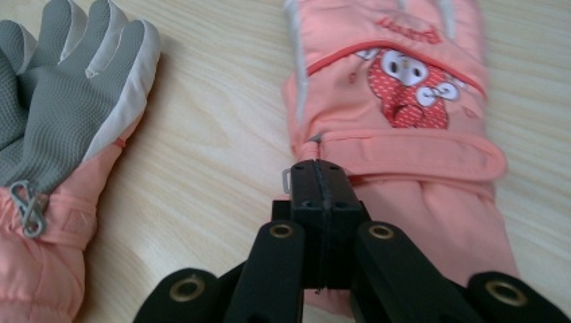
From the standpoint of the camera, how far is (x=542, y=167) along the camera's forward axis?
0.451 feet

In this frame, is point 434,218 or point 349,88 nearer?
point 434,218

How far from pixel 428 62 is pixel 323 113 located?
6.5cm

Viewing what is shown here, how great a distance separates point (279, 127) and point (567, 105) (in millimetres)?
148

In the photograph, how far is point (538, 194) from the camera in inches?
5.24

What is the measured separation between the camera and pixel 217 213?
15.5 cm

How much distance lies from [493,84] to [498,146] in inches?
1.51

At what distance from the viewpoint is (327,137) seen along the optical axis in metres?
0.129

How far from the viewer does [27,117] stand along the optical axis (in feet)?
0.521

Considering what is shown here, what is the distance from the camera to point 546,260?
12.2 centimetres

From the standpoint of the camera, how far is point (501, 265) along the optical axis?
98mm

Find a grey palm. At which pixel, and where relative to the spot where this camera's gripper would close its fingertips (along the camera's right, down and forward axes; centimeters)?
[46,101], offset (-13.7, -3.9, 4.4)

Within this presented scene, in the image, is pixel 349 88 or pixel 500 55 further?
pixel 500 55

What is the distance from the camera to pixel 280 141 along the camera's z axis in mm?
166

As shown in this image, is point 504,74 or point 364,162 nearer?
point 364,162

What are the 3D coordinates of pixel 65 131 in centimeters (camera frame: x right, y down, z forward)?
(-11.4, -1.6, 15.0)

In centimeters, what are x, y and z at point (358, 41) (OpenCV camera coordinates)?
(3.8, -6.2, 15.0)

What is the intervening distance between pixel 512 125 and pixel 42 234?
0.760ft
